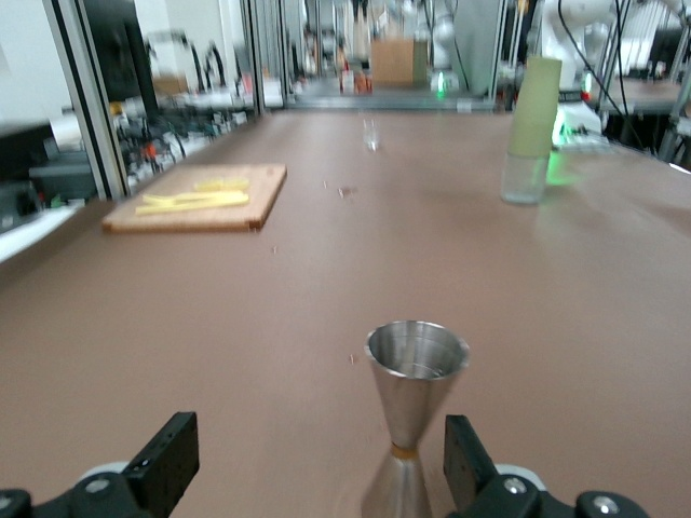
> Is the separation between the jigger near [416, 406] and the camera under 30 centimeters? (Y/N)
Y
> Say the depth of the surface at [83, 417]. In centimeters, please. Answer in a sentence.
In this image, the depth of the surface at [83, 417] is roughly 31.0 centimeters.
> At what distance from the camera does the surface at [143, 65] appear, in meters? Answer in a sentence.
The distance from the camera to the surface at [143, 65] is 1.293 meters.
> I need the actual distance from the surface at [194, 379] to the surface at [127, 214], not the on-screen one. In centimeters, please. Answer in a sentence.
A straight line from the surface at [194, 379] to the surface at [127, 214] would be 41.1 centimeters long.
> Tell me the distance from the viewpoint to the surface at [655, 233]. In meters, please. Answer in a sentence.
In this image, the depth of the surface at [655, 233] is roughly 0.614 meters.
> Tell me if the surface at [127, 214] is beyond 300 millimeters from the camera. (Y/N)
Y
